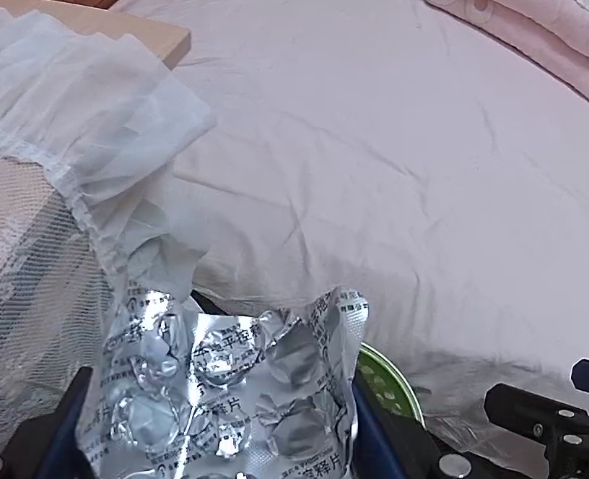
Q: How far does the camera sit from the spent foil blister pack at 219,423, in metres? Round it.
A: Along the camera's viewing axis, the spent foil blister pack at 219,423 is 0.09 m out.
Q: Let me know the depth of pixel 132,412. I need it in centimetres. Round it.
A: The depth of pixel 132,412 is 9 cm.
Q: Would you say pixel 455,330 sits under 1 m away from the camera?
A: yes
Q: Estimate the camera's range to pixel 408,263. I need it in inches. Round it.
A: Pixel 408,263 sits 23 in from the camera.
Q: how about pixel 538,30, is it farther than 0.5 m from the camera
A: yes
